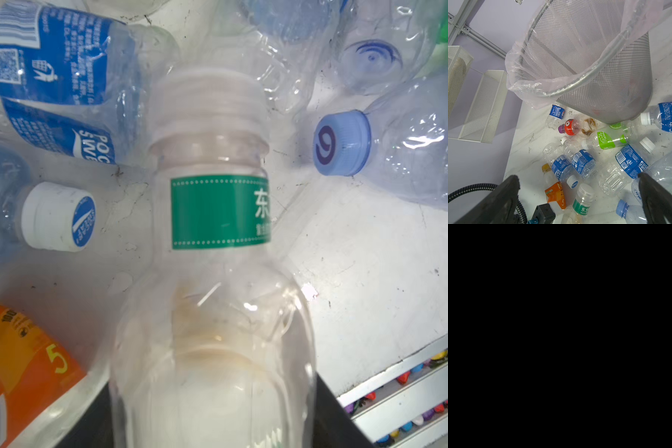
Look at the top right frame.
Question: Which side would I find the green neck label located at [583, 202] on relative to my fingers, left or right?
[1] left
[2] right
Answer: 2

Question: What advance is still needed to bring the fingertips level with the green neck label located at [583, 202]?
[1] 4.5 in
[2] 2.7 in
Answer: 1

